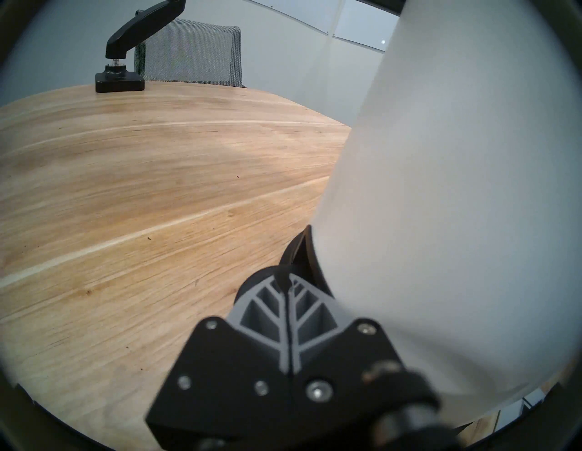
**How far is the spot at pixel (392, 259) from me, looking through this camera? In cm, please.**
6.7 cm

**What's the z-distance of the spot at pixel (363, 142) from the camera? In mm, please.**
85 mm

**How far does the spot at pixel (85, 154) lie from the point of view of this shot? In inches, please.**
7.5 in

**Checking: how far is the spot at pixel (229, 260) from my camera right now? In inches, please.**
5.8 in

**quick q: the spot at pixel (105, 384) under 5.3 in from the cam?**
Yes

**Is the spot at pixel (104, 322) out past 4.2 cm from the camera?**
Yes

